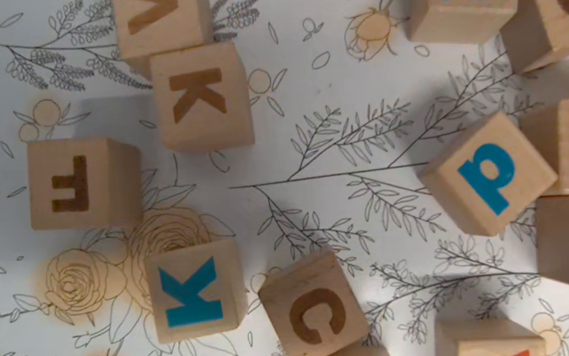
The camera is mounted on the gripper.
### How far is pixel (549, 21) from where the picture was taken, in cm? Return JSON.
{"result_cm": 16.2}

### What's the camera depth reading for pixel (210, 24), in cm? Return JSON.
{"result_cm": 19.1}

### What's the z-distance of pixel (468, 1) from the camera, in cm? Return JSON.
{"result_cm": 16.3}

